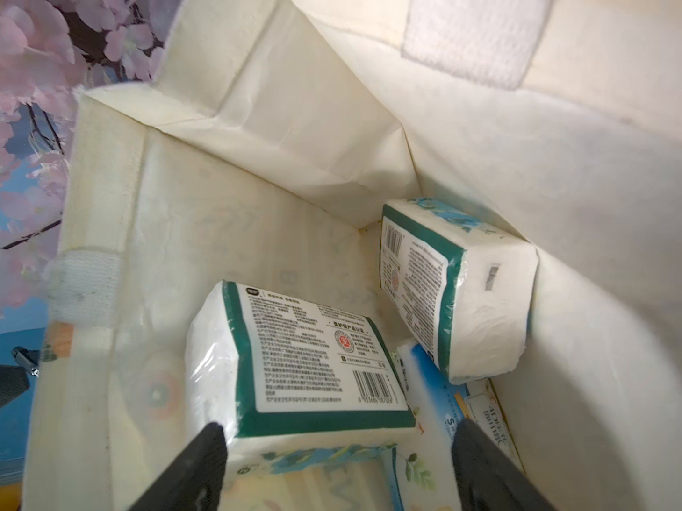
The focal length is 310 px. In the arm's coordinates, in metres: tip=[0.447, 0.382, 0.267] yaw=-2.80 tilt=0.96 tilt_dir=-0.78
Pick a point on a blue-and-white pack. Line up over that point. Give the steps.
Blue-and-white pack: at (431, 436)
Where the gripper would land: (443, 423)
Gap right in the picture ≈ -0.009 m
Gap up in the picture ≈ -0.007 m
Picture right, in the arm's axes = (cos(yaw), sin(yaw)) = (cos(-2.80), sin(-2.80)) = (-0.942, -0.335)
Picture up, in the arm's axes = (-sin(yaw), cos(yaw)) = (0.335, -0.942)
Move = gap right × picture right + gap up × picture up = -0.009 × (-0.942, -0.335) + (-0.007) × (0.335, -0.942) = (0.006, 0.010) m
Goal = tip + move = (0.447, 0.382) + (0.006, 0.010) = (0.453, 0.392) m
Distance to move = √(0.006² + 0.010²) = 0.012 m
Already lined up (within 0.02 m)? 0.012 < 0.02, so yes
